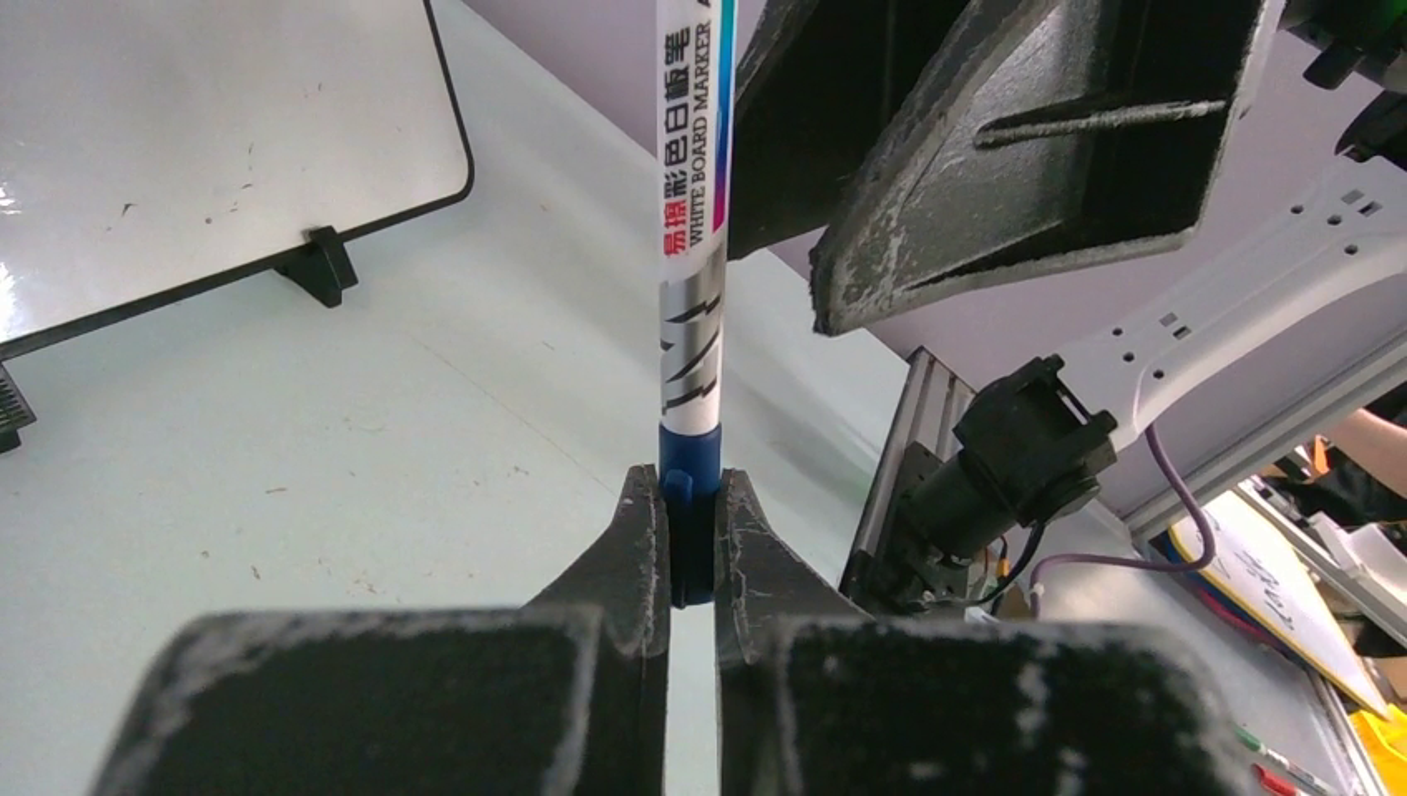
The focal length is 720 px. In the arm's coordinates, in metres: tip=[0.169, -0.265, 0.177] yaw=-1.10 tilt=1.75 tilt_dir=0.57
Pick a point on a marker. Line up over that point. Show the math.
Marker: pixel (696, 33)
Spot straight below the gripper: (701, 490)
Gap right in the picture ~ -0.046 m
Gap up in the picture ~ -0.011 m (measured in the arm's xy plane; from this camera angle, the point appears above the landing spot)
Picture right, in the arm's axes = (cos(yaw), sin(yaw)) = (cos(-1.10), sin(-1.10)) = (0.454, -0.891)
Picture up, in the arm's axes = (-sin(yaw), cos(yaw)) = (0.891, 0.454)
Move = gap right * picture right + gap up * picture up = -0.046 * (0.454, -0.891) + (-0.011) * (0.891, 0.454) = (-0.031, 0.036) m
Goal = tip + move = (0.169, -0.265) + (-0.031, 0.036) = (0.138, -0.229) m
Length of the move = sqrt((-0.031)**2 + 0.036**2) = 0.048 m
Lined up before moving (within 0.02 m)? 0.048 >= 0.02, so no
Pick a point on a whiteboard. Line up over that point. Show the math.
Whiteboard: pixel (221, 125)
Spot straight below the gripper: (701, 490)
Gap right in the picture ~ -0.186 m
Gap up in the picture ~ 0.212 m
Picture right, in the arm's axes = (cos(yaw), sin(yaw)) = (cos(-1.10), sin(-1.10)) = (0.454, -0.891)
Picture up, in the arm's axes = (-sin(yaw), cos(yaw)) = (0.891, 0.454)
Move = gap right * picture right + gap up * picture up = -0.186 * (0.454, -0.891) + 0.212 * (0.891, 0.454) = (0.104, 0.262) m
Goal = tip + move = (0.169, -0.265) + (0.104, 0.262) = (0.273, -0.003) m
Length of the move = sqrt(0.104**2 + 0.262**2) = 0.282 m
Lined up before moving (within 0.02 m)? 0.282 >= 0.02, so no
